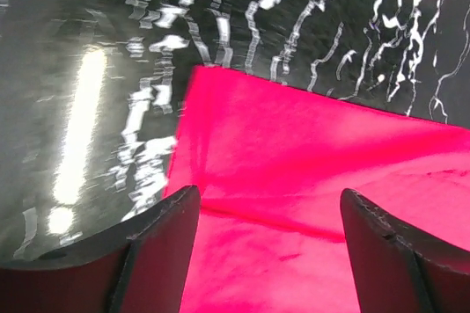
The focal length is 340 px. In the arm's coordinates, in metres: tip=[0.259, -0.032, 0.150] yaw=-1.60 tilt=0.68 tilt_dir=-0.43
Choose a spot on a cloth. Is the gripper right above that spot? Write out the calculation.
Cloth: pixel (271, 152)
Where the gripper would land: (219, 135)
Gap right in the image ~ 0.045 m
Gap up in the image ~ -0.018 m
Image right, in the arm's axes = (cos(yaw), sin(yaw)) = (cos(-1.60), sin(-1.60)) = (-0.029, -1.000)
Image up, in the arm's axes = (-sin(yaw), cos(yaw)) = (1.000, -0.029)
Move = gap right * image right + gap up * image up = 0.045 * (-0.029, -1.000) + (-0.018) * (1.000, -0.029) = (-0.019, -0.044) m
Goal = tip + move = (0.259, -0.032) + (-0.019, -0.044) = (0.240, -0.076) m
Distance to move = sqrt((-0.019)**2 + (-0.044)**2) = 0.048 m
Lined up (within 0.02 m)? 0.048 >= 0.02, so no
